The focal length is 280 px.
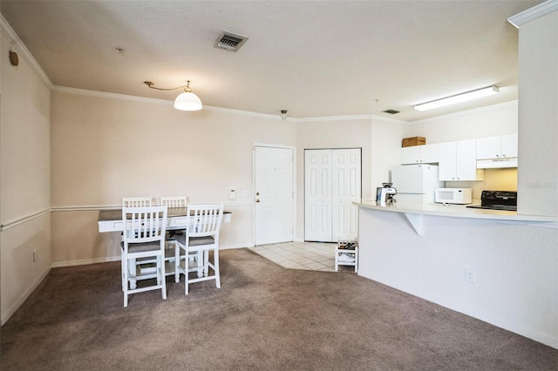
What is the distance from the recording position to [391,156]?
19.4ft

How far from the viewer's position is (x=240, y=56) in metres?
3.08

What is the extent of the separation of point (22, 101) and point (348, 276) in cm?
433

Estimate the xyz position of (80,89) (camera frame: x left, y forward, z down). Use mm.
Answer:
(2974, 4207, -1445)

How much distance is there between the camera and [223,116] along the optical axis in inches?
209

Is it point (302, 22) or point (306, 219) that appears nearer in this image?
point (302, 22)

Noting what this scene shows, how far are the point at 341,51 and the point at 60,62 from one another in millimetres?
3224

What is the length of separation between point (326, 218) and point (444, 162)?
2.47 meters

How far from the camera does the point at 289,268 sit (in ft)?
13.5

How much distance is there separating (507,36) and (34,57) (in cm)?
493

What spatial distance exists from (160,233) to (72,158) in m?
2.27

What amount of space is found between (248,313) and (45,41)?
336cm

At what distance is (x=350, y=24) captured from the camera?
97.2 inches

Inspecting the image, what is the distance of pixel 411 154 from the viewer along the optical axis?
231 inches

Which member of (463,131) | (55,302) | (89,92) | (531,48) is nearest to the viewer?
(531,48)

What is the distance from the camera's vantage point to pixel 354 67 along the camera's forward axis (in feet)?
11.0

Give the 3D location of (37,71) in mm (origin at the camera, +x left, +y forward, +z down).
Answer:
(2917, 3395, -1377)

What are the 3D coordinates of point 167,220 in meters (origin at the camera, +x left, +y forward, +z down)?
(1.31, 3.30, 0.42)

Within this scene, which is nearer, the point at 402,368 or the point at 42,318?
the point at 402,368

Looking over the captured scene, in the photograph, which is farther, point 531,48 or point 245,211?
point 245,211

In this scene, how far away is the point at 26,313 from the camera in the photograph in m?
2.65

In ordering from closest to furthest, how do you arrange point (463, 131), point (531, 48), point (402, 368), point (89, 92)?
point (402, 368) → point (531, 48) → point (89, 92) → point (463, 131)

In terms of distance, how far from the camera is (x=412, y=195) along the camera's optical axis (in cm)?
541
